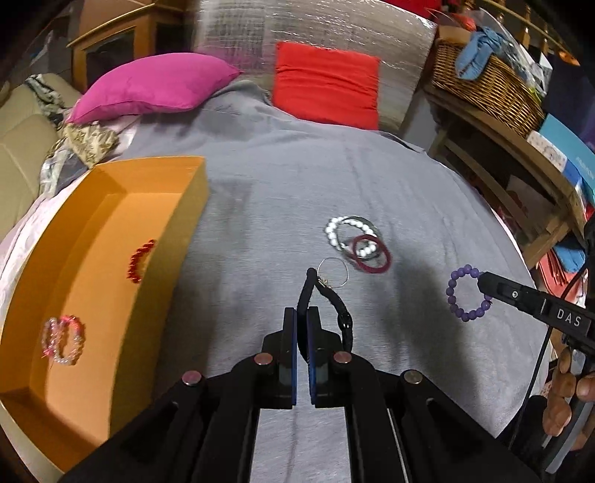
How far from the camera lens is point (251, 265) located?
24.0 centimetres

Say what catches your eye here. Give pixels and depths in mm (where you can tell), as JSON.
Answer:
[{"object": "red cushion", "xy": [327, 89], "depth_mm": 639}, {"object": "pink bracelet", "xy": [63, 340]}, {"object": "red bead bracelet", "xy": [140, 260]}, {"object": "maroon ring bracelet", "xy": [372, 255]}, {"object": "wicker basket", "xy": [487, 87]}, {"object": "black cord bracelet", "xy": [329, 294]}]

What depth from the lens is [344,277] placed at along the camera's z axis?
0.245 m

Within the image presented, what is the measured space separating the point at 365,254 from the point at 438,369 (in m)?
0.161

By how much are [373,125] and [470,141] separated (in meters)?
0.614

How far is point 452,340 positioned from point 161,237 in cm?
32.0

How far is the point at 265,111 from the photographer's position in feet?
1.658

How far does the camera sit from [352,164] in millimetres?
422

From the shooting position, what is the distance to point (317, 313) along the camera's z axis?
11.6 cm

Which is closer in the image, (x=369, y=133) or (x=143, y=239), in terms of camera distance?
(x=143, y=239)

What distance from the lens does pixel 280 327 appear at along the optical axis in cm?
20.0

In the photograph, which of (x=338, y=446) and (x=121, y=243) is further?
(x=121, y=243)

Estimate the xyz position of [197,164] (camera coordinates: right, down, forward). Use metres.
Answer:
(-0.127, -0.116, 0.256)

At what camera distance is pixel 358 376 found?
0.226ft

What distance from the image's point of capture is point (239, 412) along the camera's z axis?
0.054m

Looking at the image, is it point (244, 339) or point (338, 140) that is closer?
point (244, 339)

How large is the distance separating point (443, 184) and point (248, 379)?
23.48 inches

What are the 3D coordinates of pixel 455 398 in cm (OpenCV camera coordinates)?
(17.1, 15.4, 16.4)
